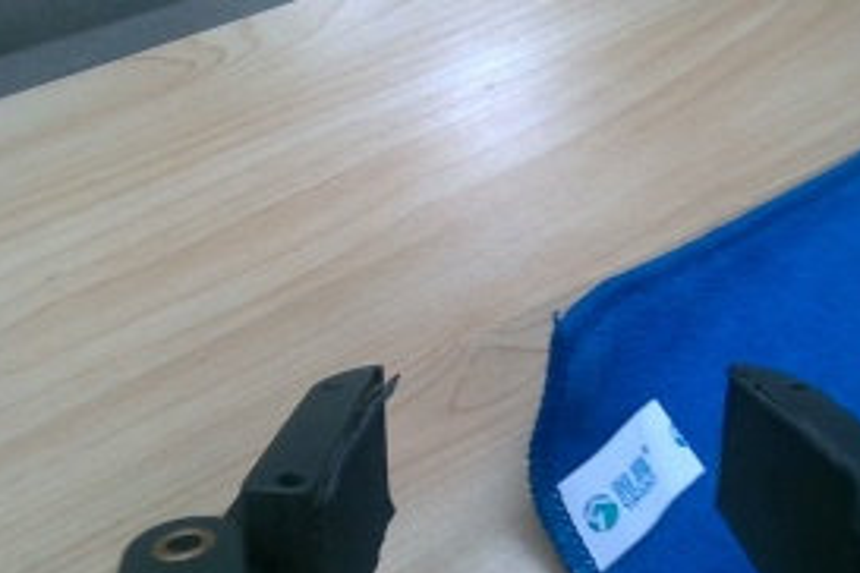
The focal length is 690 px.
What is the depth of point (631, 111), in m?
0.232
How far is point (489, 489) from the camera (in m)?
0.158
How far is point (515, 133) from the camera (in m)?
0.224
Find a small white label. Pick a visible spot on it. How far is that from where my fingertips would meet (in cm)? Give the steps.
Where the fingertips would meet: at (541, 422), depth ≈ 11.4 cm
Small white label: at (631, 480), depth ≈ 15.5 cm
Ahead = object depth - fingertip depth = 15.5 - 11.4 = 4.1 cm
Right of the fingertips ≈ 2.4 cm
Down from the fingertips ≈ 1.6 cm
Distance = sqrt(ahead^2 + right^2 + down^2) = sqrt(4.1^2 + 2.4^2 + 1.6^2) = 5.0 cm
